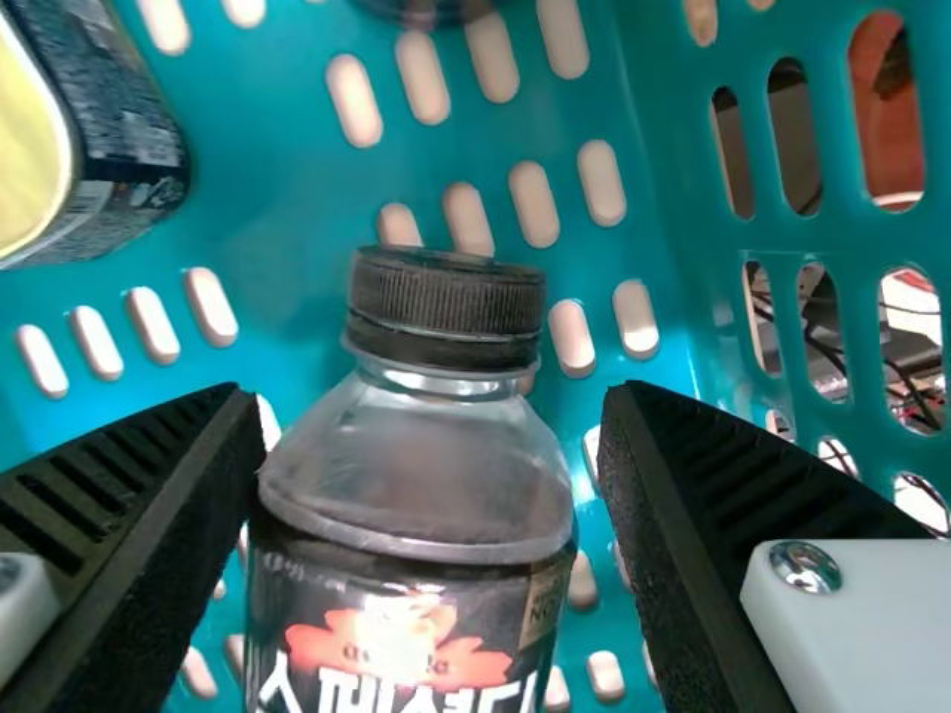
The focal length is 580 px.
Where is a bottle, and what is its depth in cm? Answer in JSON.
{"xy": [413, 545], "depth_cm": 9.8}
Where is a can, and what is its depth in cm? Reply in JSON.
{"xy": [94, 156], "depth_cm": 10.6}
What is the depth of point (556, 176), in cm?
14.9
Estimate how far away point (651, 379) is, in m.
0.161
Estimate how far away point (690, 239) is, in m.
0.143
